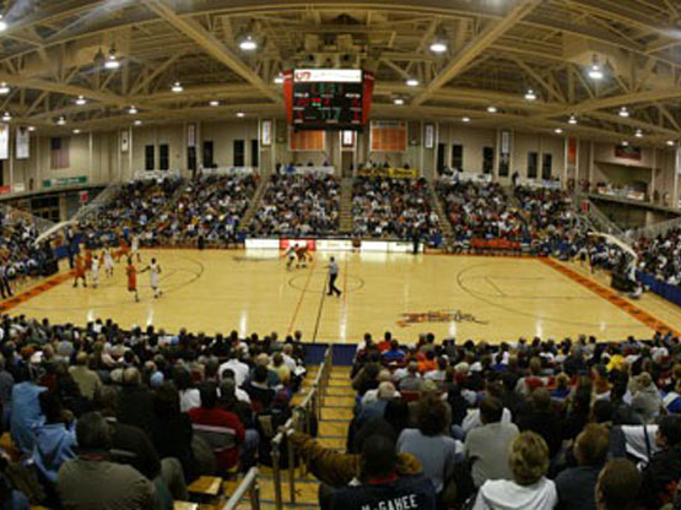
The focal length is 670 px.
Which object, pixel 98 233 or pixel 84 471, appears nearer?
pixel 84 471

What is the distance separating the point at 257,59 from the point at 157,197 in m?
22.4

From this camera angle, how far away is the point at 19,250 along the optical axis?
99.8 ft

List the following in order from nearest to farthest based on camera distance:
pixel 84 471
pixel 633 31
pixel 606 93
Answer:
pixel 84 471
pixel 633 31
pixel 606 93

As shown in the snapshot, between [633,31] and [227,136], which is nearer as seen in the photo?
[633,31]

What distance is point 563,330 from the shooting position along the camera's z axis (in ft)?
69.5

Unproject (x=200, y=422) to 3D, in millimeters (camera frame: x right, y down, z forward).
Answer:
(-1354, 1620, 6477)

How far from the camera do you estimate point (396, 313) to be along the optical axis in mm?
22735

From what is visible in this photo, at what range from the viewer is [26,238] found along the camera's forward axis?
33496 mm

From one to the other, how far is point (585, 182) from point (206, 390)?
50738 mm

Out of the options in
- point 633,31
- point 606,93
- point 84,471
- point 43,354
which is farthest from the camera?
point 606,93

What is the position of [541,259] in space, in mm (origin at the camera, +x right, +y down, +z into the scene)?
(11073, 236, 36999)

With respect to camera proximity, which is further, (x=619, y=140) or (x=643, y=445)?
(x=619, y=140)

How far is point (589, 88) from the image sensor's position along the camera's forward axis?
2925 cm

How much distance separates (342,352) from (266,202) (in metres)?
28.8

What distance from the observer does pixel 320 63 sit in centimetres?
2267

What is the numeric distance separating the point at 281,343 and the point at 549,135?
4322 centimetres

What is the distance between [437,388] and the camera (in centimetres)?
927

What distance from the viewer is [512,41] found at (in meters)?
24.6

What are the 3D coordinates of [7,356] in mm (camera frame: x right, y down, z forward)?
(-5149, 1567, 10341)

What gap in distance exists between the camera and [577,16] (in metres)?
20.5

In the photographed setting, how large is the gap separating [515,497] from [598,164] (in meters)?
54.8

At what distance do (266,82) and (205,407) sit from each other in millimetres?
23910
